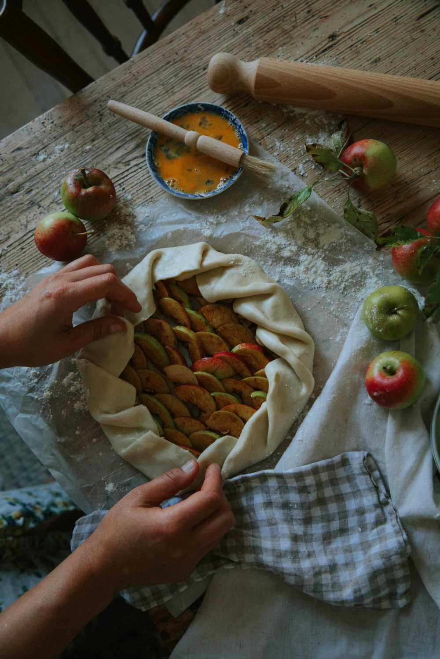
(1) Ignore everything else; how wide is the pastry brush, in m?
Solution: 0.020 m.
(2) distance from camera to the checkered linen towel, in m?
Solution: 0.663 m.
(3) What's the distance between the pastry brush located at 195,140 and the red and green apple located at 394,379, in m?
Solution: 0.368 m.
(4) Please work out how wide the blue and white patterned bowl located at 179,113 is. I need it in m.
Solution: 0.122 m.
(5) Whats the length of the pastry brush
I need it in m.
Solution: 0.218 m.
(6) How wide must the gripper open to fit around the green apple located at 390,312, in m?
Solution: 0.062 m.
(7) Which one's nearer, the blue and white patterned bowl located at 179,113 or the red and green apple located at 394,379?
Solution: The red and green apple.
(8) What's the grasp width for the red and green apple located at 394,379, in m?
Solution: 0.063 m.
